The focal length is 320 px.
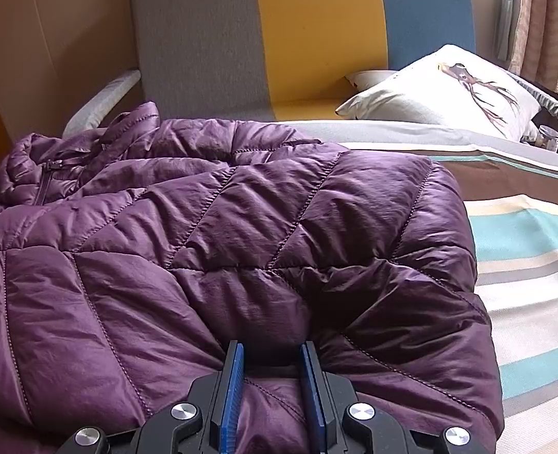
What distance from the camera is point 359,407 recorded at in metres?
0.072

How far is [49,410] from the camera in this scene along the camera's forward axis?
2.91 inches

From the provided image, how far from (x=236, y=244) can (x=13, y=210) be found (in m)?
0.160

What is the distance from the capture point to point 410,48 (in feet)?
2.748

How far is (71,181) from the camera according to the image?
20.5 centimetres

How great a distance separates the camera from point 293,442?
7.7 centimetres

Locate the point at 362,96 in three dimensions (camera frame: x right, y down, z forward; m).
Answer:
(0.159, -0.254, 0.561)

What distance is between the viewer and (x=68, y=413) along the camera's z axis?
0.075 metres

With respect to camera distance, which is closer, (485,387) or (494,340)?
(485,387)

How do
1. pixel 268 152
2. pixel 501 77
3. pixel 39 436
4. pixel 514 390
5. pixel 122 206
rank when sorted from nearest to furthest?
1. pixel 39 436
2. pixel 514 390
3. pixel 122 206
4. pixel 268 152
5. pixel 501 77

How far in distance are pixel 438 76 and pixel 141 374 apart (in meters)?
0.713

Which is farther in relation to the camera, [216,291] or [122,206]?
[122,206]

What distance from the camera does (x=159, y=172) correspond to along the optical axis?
189mm

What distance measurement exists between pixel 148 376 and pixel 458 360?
109mm

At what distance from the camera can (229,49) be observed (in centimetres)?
81.2

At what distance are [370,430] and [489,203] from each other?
0.205 meters

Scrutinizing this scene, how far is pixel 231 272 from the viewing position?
0.424 feet

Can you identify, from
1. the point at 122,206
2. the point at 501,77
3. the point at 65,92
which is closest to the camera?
the point at 122,206

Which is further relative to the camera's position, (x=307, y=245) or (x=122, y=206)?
(x=122, y=206)

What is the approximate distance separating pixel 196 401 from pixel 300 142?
0.170m

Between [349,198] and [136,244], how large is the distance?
9.7cm

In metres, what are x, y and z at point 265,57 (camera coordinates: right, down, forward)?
(-0.035, -0.498, 0.834)

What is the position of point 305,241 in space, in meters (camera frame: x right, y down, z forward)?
(0.011, 0.006, 0.132)
